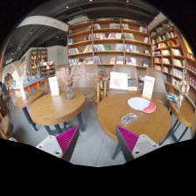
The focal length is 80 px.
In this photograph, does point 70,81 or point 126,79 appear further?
point 126,79

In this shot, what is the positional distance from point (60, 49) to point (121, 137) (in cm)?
727.3

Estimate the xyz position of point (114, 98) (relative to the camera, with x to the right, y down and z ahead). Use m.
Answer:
(0.156, 0.006, 0.696)

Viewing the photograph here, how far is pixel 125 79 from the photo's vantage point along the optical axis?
47.30 inches

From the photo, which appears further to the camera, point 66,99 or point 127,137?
point 66,99

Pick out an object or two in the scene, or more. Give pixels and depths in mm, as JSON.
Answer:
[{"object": "white sign card", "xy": [147, 86], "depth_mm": 635}, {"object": "small patterned disc", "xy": [129, 118], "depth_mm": 411}, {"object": "round wooden table", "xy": [122, 122], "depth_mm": 396}, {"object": "small plant", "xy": [70, 87], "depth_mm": 672}]

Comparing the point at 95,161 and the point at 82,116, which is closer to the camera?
the point at 95,161

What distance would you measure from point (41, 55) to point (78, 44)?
14.426 feet

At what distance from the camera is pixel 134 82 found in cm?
115.4

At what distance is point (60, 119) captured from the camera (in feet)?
1.500

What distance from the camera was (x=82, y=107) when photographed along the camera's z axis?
2.043ft

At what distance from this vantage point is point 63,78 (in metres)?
0.631

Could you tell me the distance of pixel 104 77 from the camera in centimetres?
113.2

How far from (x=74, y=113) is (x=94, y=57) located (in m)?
1.987

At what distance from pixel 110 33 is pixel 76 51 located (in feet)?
3.928

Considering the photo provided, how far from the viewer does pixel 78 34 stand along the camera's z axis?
5.678 feet

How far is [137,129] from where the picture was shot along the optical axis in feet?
1.126

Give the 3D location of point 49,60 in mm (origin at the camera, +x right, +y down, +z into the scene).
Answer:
(-3828, -2905, 4577)
